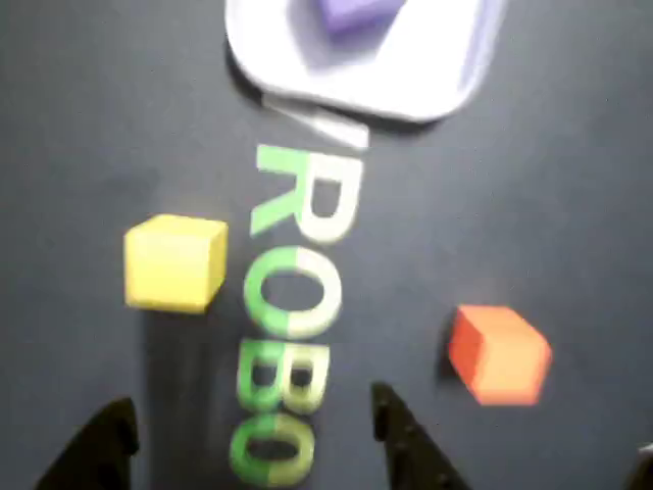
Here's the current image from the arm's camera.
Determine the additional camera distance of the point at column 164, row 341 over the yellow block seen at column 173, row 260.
3.8 cm.
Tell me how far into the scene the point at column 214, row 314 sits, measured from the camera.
14.7 cm.
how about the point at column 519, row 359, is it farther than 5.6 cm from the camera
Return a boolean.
True
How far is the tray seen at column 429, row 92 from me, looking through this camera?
12.1 cm.
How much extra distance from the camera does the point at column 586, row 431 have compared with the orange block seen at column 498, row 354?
5.1 cm.
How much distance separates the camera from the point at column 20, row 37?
11.2 cm.
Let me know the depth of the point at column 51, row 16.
11.1 cm.
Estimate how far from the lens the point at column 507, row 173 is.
13.2 cm.
